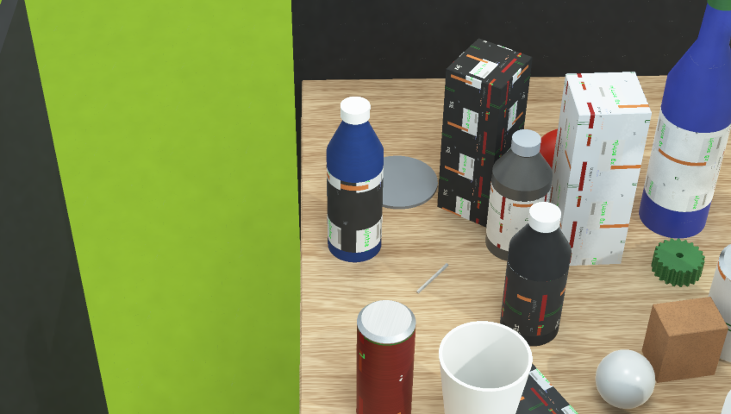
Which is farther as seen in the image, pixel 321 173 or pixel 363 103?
pixel 321 173

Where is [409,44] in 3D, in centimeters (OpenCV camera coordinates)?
(5.6, -20.9, 155.6)

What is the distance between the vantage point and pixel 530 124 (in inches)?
59.85

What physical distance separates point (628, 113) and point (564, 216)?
0.464 ft

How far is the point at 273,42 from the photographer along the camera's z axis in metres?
3.049

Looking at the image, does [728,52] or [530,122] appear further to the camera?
[530,122]

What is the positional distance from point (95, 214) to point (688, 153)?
5.138ft

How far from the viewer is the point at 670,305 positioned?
118.8cm

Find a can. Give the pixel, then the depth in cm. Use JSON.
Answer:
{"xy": [384, 358], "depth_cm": 107.9}

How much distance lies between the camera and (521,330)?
122.8cm

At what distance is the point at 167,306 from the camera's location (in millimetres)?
2356

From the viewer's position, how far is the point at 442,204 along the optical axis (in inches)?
54.84

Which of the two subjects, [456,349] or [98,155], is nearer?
[456,349]

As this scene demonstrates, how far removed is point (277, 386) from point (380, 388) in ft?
3.691

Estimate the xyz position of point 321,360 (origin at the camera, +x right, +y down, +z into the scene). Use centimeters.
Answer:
(-4.4, 15.5, 122.2)

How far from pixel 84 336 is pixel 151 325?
18.10 inches

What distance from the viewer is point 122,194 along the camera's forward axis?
2605mm

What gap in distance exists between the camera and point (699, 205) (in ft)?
4.383
